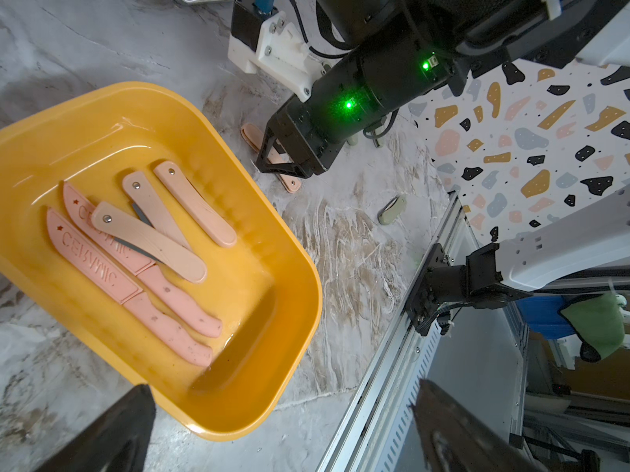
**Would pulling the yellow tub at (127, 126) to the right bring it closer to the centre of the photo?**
yes

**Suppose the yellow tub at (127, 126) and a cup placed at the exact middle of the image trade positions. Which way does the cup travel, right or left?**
left

